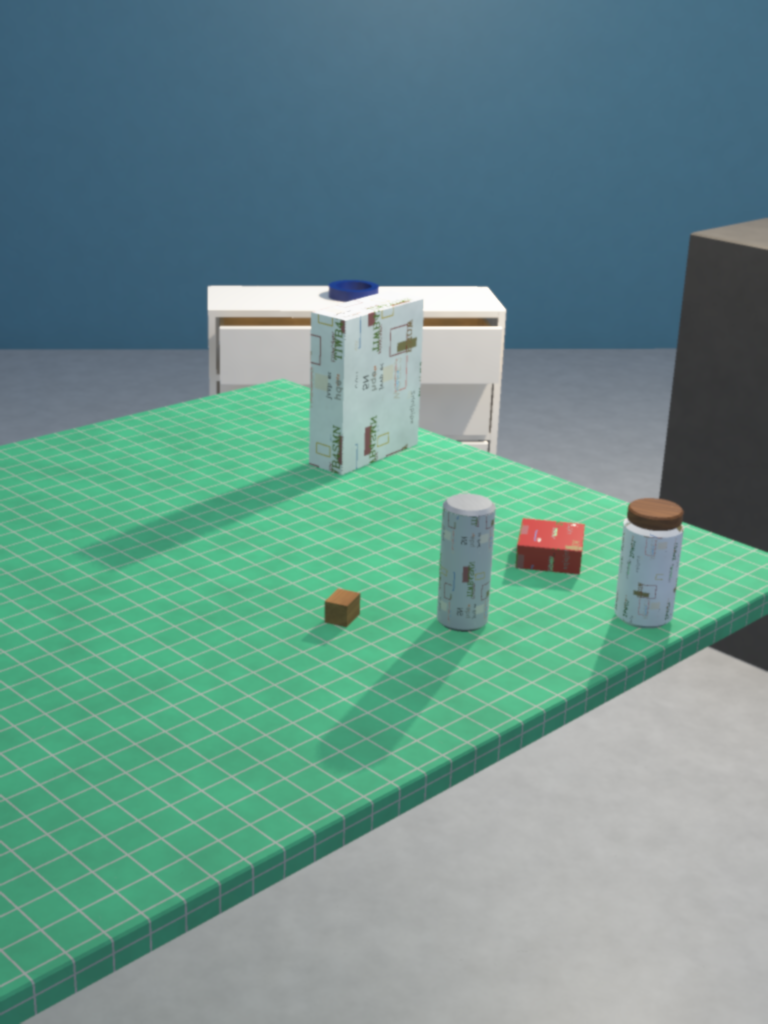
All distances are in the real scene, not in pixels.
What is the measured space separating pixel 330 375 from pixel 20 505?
0.419m

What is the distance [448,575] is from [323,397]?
475mm

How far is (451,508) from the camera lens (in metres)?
1.365

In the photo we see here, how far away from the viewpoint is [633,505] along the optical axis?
1.407 metres

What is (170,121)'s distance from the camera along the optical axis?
4.674 metres

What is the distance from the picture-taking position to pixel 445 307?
9.411 ft

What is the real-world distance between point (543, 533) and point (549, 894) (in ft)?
2.788

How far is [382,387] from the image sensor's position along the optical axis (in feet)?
5.994

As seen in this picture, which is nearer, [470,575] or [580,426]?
[470,575]

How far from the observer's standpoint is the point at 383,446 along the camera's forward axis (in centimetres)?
186.4

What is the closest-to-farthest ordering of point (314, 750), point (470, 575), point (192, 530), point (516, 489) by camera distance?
point (314, 750) → point (470, 575) → point (192, 530) → point (516, 489)

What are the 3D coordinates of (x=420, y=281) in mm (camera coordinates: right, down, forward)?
(132, -833, 4992)

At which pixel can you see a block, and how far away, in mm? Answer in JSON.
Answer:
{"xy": [342, 608], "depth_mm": 1403}

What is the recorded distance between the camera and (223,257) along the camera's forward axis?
15.986 ft

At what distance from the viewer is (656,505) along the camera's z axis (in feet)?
4.623

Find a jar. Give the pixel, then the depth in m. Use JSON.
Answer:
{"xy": [649, 563], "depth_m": 1.395}

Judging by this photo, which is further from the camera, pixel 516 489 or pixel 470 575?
pixel 516 489

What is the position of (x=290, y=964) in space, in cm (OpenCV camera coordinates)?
(-13.7, 66.3, 202.2)

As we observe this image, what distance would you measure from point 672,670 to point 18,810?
6.558 ft
